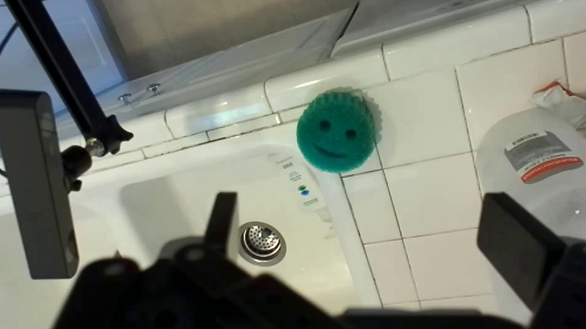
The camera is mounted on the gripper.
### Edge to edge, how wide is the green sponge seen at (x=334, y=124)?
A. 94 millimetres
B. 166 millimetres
A

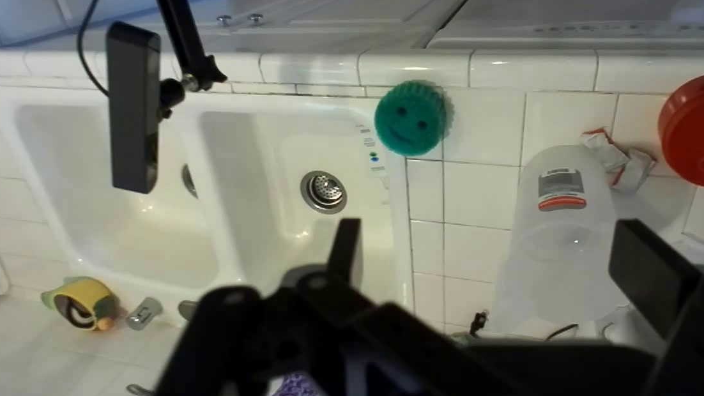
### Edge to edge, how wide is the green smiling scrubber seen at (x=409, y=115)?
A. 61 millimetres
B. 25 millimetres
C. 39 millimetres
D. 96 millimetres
D

